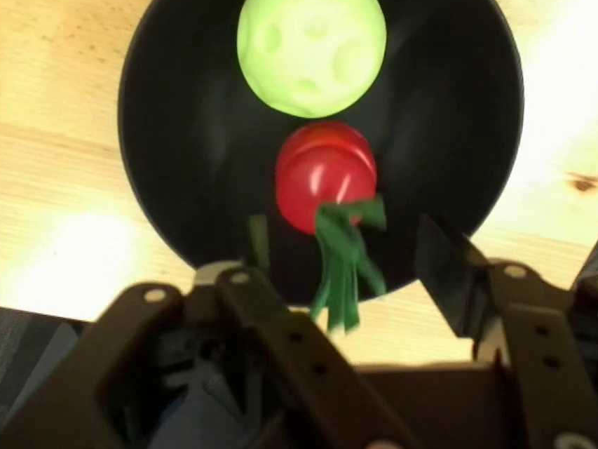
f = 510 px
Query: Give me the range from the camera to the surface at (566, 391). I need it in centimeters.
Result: 8.1
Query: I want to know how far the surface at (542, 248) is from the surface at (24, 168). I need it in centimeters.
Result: 31.1
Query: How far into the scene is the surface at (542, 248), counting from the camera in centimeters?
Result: 32.0
